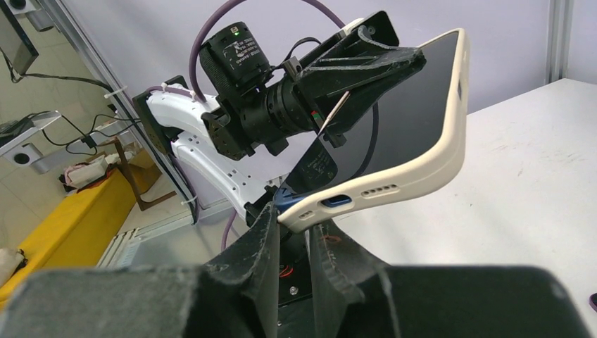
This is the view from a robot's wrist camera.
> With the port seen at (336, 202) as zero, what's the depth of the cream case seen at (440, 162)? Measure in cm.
about -2.4 centimetres
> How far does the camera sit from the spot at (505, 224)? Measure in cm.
about 47.3 centimetres
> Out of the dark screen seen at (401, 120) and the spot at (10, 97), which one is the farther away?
the spot at (10, 97)
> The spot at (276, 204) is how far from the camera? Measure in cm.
about 13.7 centimetres
